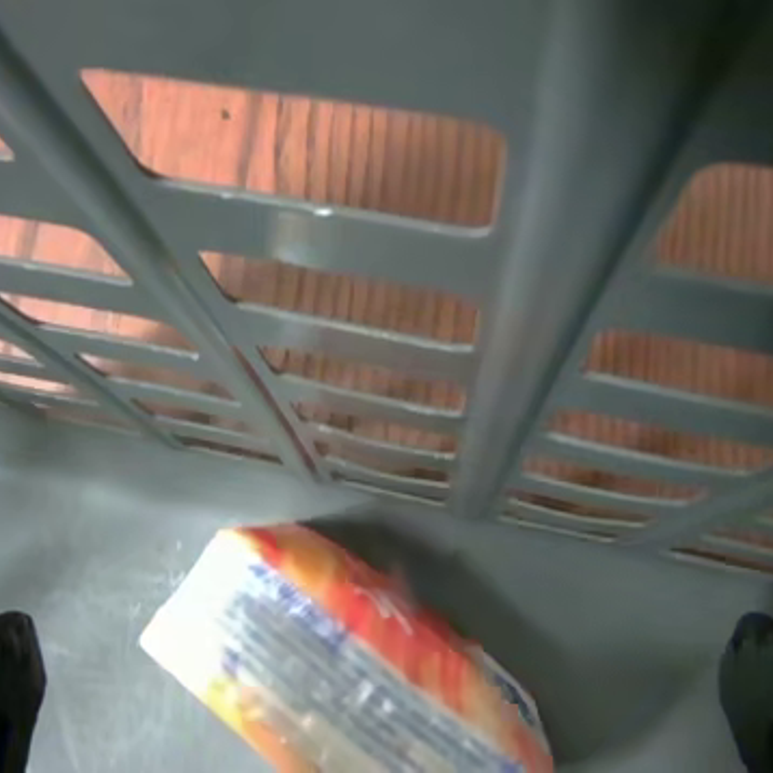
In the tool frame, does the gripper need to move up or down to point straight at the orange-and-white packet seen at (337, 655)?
down

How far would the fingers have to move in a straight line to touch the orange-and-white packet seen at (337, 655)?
2.6 centimeters

